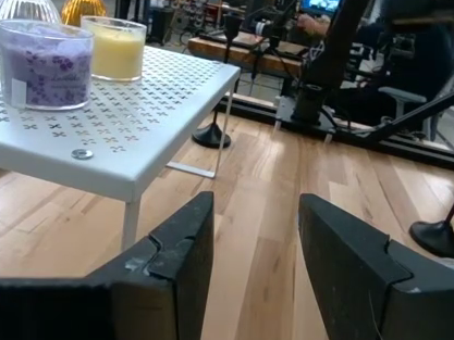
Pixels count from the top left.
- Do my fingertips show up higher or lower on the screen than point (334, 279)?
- higher
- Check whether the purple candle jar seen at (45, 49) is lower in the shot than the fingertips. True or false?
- false
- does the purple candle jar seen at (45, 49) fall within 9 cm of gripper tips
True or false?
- false
